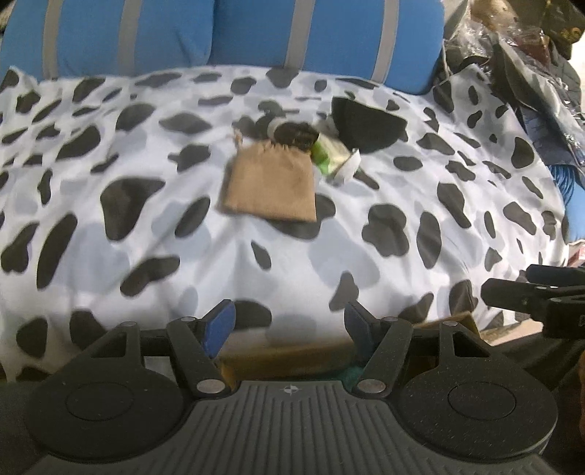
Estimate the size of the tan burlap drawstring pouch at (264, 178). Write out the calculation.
Physical size ≈ 9.3 cm
Edge pixels: (231, 172), (313, 188)
Apparent size = √((313 − 231)² + (188 − 172)²) = 84 px
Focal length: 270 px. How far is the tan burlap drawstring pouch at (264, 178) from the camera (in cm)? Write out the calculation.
Distance = focal length × physical size ÷ apparent size = 270 × 9.3 ÷ 84 = 29.9 cm
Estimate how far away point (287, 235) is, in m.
0.276
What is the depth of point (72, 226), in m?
0.221
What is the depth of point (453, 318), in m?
0.244
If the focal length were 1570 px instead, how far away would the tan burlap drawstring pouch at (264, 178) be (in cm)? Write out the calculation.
Distance = focal length × physical size ÷ apparent size = 1570 × 9.3 ÷ 84 = 173.8 cm
